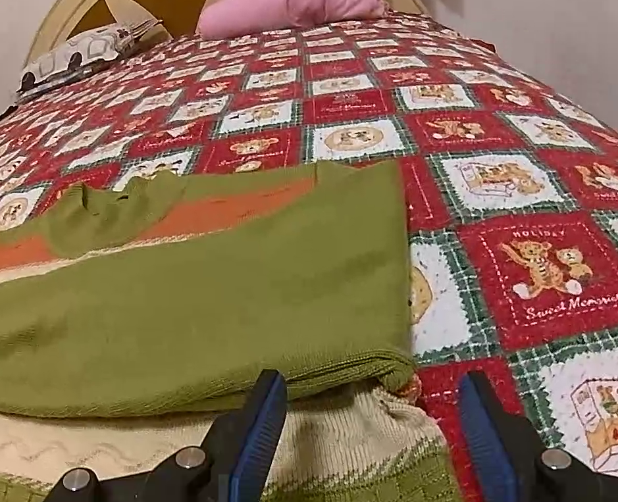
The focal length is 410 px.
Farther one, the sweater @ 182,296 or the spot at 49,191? The spot at 49,191.
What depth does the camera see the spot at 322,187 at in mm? 249 mm.
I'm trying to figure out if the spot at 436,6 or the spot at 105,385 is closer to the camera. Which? The spot at 105,385.
